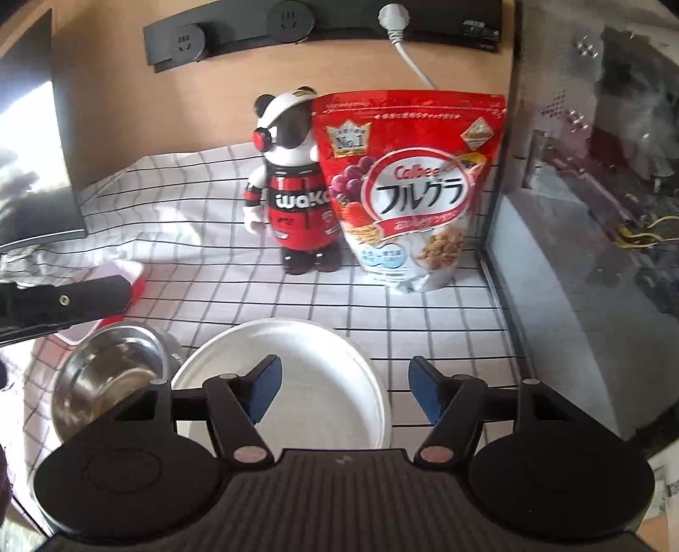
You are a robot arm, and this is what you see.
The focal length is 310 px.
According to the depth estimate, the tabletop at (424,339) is 0.357 m from the camera.
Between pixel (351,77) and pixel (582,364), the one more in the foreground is pixel (582,364).
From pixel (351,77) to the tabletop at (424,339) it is 0.348 m.
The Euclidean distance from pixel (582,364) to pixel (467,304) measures 0.205 m.
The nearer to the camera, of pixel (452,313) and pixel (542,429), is pixel (542,429).
